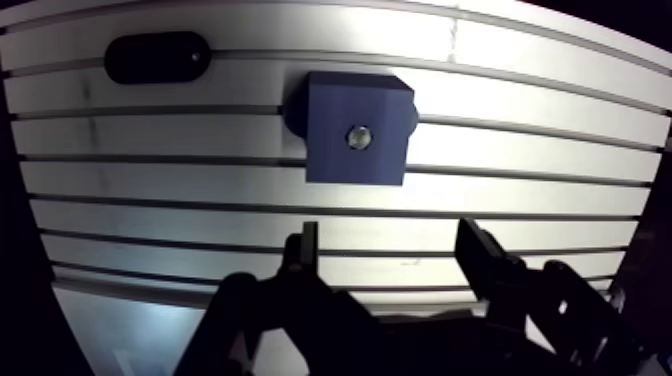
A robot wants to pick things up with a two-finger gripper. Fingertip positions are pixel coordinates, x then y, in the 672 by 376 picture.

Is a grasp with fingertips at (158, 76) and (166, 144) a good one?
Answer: No

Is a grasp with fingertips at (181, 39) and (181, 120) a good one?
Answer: No

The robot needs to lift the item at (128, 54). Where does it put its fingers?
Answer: [[154, 104], [159, 8]]

